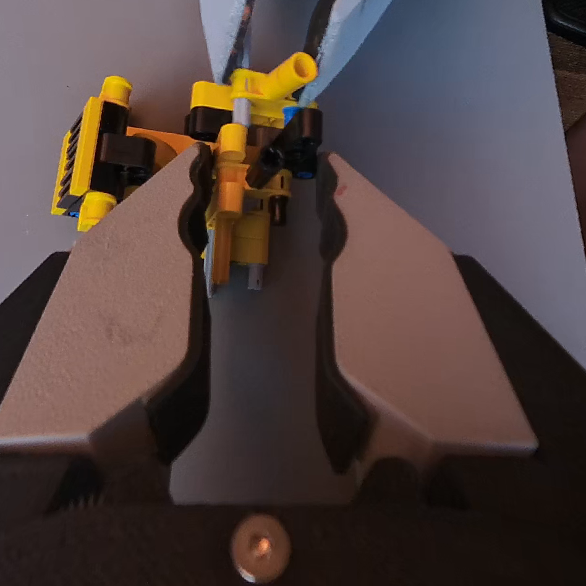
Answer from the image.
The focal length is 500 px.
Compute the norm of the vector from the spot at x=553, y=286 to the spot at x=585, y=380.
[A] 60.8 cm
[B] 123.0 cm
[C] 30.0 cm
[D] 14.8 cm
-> D
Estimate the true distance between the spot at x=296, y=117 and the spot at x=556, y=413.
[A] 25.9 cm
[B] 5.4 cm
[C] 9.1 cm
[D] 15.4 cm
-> C
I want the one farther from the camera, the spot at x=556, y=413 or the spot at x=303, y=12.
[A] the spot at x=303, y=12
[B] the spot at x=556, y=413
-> A
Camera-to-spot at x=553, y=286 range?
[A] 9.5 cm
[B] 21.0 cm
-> B
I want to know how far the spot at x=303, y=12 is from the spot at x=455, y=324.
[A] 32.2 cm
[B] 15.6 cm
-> B
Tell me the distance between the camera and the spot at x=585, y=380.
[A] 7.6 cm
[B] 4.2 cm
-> A
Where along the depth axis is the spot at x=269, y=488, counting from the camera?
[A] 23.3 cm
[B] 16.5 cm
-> B
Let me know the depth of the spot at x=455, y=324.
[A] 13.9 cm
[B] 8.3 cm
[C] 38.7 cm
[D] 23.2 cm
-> B
